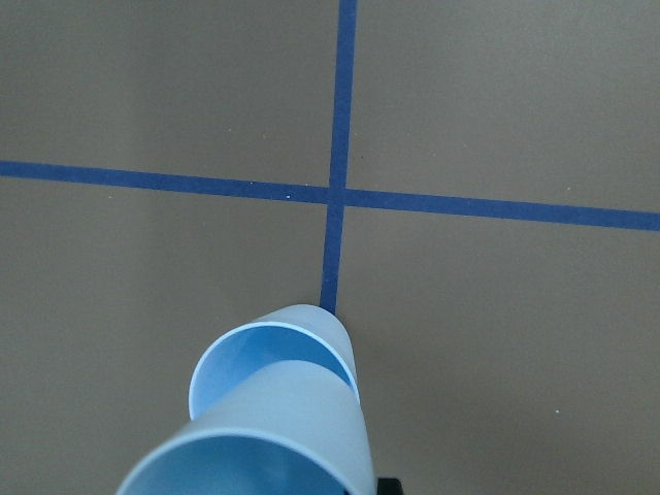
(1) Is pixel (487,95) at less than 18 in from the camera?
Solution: Yes
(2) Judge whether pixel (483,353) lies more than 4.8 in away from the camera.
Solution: Yes
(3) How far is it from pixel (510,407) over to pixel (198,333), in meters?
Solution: Approximately 0.194 m
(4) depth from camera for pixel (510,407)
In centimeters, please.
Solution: Approximately 28.0 cm
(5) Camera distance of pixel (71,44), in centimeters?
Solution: Approximately 28.8 cm
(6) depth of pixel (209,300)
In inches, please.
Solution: Approximately 11.6 in
